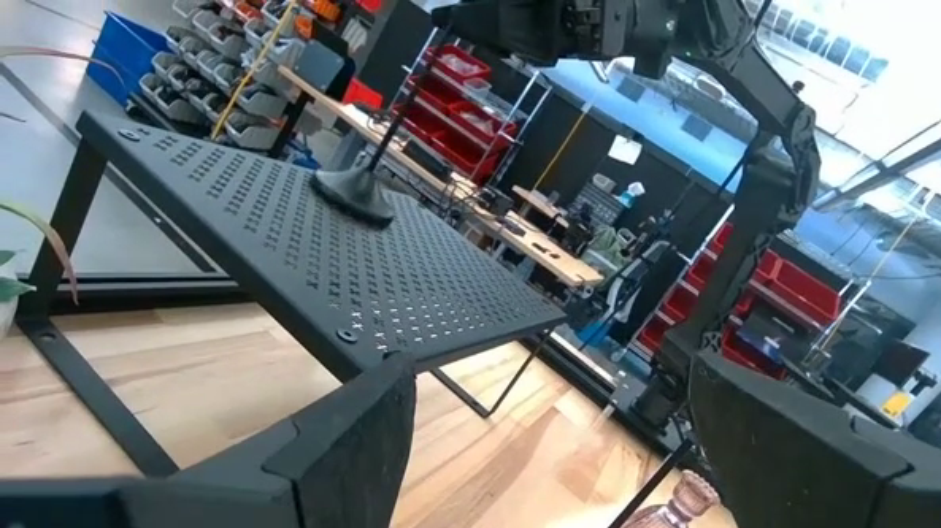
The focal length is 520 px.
(1) Does hugging the right side of the frame give more or less clearance from the white pot at pixel (8, 306) than hugging the left side?
A: less
B: more
Solution: B
(2) Which way should the white pot at pixel (8, 306) slide to get farther from the centre of the photo, left or right?
A: right
B: left
Solution: B
